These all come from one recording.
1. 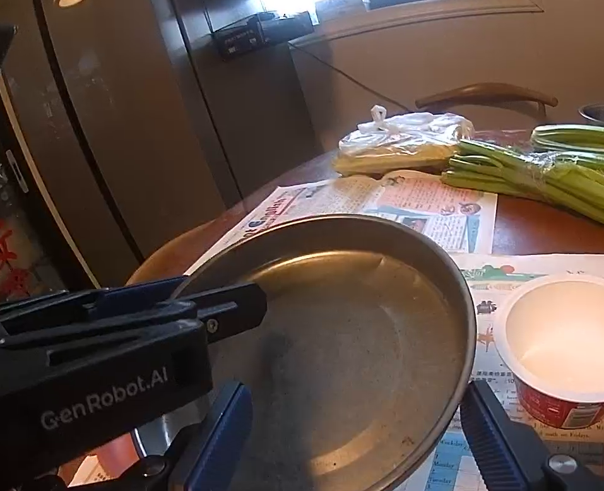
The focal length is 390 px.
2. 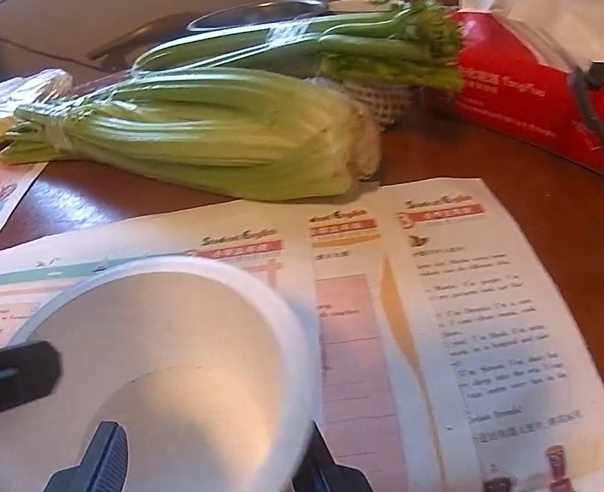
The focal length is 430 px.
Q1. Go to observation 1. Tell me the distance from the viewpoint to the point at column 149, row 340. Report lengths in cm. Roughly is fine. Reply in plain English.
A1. The point at column 149, row 340 sits about 8 centimeters away.

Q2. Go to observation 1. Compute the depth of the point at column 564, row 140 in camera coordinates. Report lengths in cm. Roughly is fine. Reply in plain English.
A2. I'd estimate 46 centimeters.

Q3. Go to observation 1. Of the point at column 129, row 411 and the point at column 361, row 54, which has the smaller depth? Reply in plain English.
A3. It looks like the point at column 129, row 411 is nearer.

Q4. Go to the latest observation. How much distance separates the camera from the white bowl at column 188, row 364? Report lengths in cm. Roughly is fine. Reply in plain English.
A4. 15 centimeters or so.

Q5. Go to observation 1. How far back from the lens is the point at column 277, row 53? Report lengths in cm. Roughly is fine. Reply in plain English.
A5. Around 124 centimeters.

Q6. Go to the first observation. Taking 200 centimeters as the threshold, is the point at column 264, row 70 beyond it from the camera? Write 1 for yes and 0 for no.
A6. 0

